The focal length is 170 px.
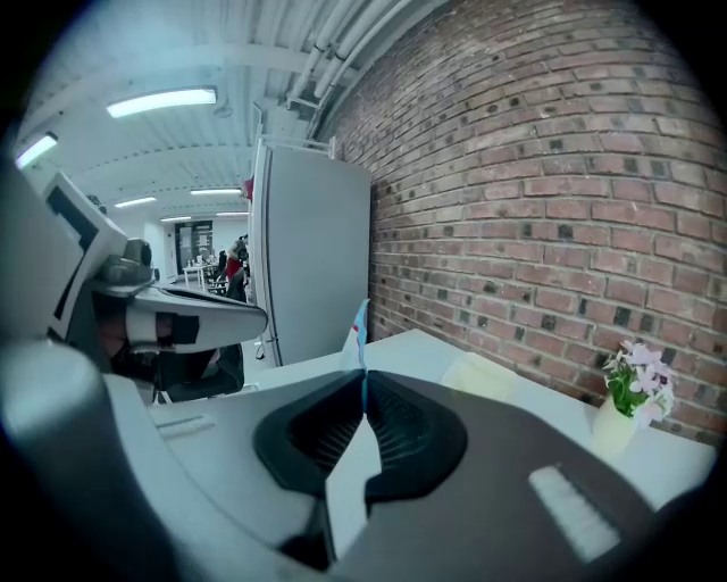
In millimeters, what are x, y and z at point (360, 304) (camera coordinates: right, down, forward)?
(-36, 89, 889)

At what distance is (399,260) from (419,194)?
0.976 ft

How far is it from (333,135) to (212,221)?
3.677 m

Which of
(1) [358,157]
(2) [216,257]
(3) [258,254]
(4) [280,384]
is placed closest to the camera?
(4) [280,384]

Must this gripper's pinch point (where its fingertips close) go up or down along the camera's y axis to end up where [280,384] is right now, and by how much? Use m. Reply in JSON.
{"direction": "down", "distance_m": 0.187}

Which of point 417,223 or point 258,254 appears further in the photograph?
point 417,223

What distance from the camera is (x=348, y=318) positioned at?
863 millimetres

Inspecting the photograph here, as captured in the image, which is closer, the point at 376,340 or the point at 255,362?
the point at 376,340

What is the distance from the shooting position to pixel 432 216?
59.7cm

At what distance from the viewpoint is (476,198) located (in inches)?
17.59

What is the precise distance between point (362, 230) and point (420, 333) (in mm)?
543

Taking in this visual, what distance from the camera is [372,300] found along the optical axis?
993 mm

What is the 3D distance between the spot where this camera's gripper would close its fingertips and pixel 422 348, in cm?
50.6

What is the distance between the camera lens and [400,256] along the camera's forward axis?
767 mm

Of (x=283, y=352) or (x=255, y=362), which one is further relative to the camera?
(x=255, y=362)

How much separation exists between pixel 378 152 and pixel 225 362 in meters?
1.319

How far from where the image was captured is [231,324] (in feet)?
0.339

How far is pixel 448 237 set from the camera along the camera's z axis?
1.821 ft

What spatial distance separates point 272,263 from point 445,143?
0.792 metres

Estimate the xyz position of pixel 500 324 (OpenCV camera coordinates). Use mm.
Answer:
(392, 111, 430)

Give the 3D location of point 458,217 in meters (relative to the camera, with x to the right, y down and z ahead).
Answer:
(0.301, -0.230, 0.511)

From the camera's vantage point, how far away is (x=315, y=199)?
2.163 ft

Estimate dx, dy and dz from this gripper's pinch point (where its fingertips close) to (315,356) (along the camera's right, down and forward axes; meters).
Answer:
(-0.250, 0.288, 0.685)

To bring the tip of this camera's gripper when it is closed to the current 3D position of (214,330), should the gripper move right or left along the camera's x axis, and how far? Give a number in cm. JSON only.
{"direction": "left", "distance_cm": 9.7}

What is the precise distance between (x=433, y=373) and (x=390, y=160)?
0.920m

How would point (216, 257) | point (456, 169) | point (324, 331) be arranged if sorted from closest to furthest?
point (456, 169)
point (324, 331)
point (216, 257)

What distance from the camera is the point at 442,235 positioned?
57.4 cm
